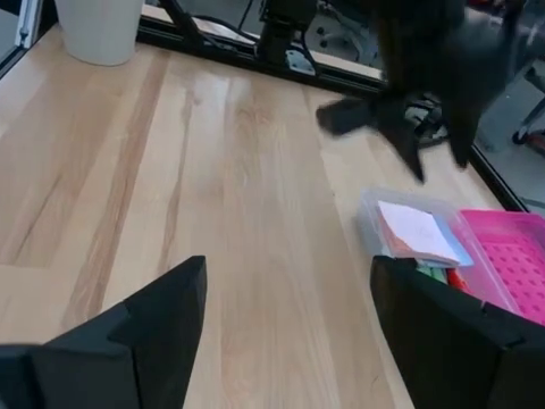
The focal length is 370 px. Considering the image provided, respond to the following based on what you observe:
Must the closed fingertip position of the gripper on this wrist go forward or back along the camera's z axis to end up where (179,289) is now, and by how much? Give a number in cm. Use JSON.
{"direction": "back", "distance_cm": 3.0}

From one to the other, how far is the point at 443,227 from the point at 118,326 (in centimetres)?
43.0

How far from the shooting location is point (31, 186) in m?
0.329

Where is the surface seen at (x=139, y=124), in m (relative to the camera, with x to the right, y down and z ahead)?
(-0.166, -0.099, 0.447)

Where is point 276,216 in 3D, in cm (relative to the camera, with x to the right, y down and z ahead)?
(0.4, 1.3, 40.7)

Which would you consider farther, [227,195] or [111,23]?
[111,23]

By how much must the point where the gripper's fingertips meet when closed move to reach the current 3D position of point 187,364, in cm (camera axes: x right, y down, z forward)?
(-2.4, 1.9, -2.4)

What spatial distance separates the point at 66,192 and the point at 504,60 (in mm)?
370

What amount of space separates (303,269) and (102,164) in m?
0.236

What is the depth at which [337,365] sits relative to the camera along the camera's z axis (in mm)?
303

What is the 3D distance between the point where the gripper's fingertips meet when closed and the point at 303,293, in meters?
0.244

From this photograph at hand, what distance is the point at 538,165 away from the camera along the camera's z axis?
9.949 ft

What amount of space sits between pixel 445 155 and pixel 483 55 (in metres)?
0.440

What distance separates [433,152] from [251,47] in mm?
375

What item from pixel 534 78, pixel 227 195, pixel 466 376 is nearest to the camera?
pixel 466 376

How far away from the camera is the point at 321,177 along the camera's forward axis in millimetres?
488

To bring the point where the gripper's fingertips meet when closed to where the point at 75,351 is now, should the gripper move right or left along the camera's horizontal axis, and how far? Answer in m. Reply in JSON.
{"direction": "left", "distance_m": 0.027}

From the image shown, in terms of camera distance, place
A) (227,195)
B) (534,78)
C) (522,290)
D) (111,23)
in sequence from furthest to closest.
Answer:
(534,78)
(111,23)
(522,290)
(227,195)

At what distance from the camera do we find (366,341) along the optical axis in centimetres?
32.8

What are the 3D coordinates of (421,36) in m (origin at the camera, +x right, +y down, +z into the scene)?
(0.110, -0.124, 0.276)

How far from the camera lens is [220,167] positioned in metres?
0.438

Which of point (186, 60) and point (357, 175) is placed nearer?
point (357, 175)

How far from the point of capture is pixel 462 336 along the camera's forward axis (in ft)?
0.223

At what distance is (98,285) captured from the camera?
0.929 feet

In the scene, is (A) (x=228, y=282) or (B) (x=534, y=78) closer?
(A) (x=228, y=282)

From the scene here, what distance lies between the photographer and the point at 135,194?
0.364m

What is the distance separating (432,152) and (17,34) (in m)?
0.664
